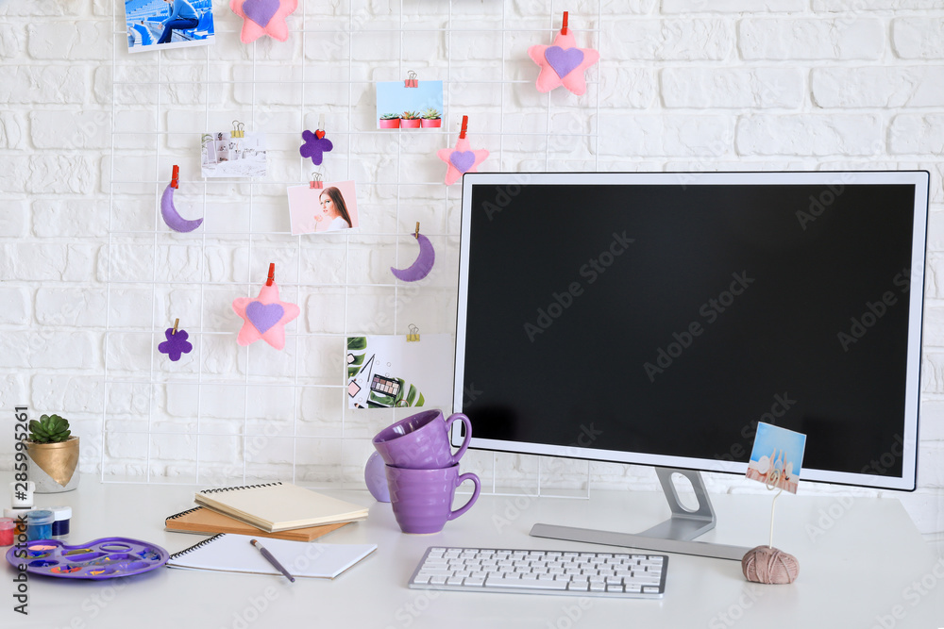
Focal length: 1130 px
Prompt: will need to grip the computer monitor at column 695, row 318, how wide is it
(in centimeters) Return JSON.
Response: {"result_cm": 54.8}

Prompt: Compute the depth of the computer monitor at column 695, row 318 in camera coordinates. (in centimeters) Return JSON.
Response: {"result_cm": 135.2}

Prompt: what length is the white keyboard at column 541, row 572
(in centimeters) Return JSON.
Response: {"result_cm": 26.8}

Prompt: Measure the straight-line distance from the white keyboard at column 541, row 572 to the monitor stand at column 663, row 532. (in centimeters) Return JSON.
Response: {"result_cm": 22.7}

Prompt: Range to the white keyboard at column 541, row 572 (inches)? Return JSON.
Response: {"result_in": 48.2}

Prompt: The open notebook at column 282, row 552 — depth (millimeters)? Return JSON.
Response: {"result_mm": 1300}

